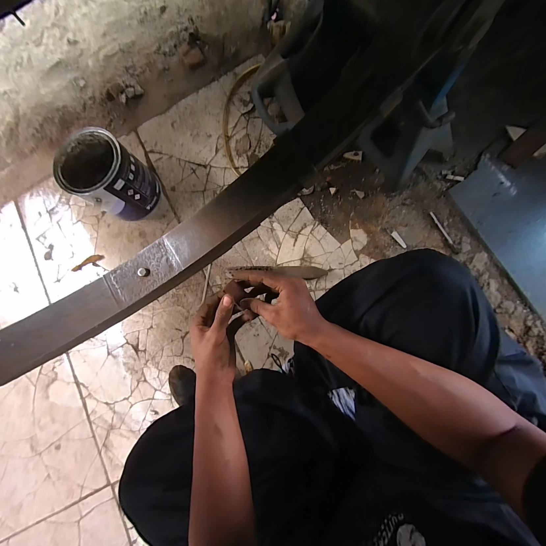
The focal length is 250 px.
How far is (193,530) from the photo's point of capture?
30.4 cm

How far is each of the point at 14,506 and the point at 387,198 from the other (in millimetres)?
1082

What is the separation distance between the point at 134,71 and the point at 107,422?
0.886 m

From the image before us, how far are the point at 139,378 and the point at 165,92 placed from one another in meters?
0.733

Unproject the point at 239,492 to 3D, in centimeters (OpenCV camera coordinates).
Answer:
(-4.3, 28.3, 31.9)

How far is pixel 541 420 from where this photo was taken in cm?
31.5

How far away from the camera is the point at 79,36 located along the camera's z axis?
710 mm

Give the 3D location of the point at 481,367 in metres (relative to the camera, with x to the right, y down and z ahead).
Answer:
(0.267, 0.121, 0.317)

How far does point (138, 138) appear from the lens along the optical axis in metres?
0.656

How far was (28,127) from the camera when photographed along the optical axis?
2.187 feet

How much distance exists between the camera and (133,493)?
1.162ft

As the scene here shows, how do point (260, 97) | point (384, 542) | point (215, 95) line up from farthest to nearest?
1. point (215, 95)
2. point (260, 97)
3. point (384, 542)

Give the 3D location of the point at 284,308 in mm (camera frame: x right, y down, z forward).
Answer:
(16, 51, 356)

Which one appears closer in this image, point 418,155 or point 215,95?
point 418,155

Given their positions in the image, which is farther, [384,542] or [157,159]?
[157,159]

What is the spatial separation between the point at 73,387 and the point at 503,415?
80.3 cm

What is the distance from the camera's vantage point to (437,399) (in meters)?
0.291

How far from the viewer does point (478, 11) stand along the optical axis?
205 mm

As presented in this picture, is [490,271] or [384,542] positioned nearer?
[384,542]

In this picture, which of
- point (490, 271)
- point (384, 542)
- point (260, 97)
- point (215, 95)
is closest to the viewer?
point (384, 542)

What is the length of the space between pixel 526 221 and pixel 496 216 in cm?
5.1

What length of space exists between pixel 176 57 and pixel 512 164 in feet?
2.797

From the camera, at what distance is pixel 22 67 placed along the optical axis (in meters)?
0.717
